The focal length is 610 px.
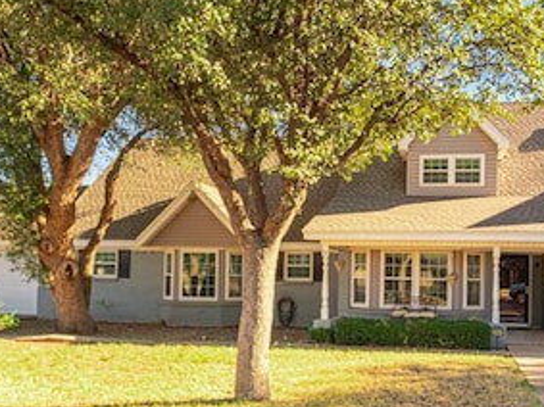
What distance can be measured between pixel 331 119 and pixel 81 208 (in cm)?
1613

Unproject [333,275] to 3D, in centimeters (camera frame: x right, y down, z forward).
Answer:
(180, 209, 1759)

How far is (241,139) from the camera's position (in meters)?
7.91

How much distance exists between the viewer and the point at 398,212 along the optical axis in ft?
51.5

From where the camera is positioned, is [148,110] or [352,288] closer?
[148,110]

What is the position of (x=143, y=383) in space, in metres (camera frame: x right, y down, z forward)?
(-1.94, 2.82, 9.88)

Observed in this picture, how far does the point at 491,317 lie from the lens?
1500cm

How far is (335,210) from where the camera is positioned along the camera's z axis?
1641 cm

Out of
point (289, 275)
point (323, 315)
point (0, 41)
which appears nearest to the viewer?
point (0, 41)

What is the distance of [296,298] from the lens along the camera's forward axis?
18.8m

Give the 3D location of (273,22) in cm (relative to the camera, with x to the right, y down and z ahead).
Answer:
(8, -201, 726)

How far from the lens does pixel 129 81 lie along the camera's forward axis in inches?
346

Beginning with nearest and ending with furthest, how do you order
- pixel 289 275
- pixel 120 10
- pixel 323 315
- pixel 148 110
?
1. pixel 120 10
2. pixel 148 110
3. pixel 323 315
4. pixel 289 275

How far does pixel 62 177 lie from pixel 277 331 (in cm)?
676

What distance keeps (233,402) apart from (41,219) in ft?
33.6

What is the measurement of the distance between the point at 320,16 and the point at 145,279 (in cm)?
1538

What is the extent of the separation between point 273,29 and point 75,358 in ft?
27.1

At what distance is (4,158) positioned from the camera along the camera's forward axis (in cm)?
1687

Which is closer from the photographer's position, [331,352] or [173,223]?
[331,352]

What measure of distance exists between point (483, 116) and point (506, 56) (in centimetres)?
110

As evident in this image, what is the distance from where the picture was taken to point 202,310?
777 inches

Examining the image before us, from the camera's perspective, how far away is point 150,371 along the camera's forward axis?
36.1ft

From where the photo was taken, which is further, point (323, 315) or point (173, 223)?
point (173, 223)
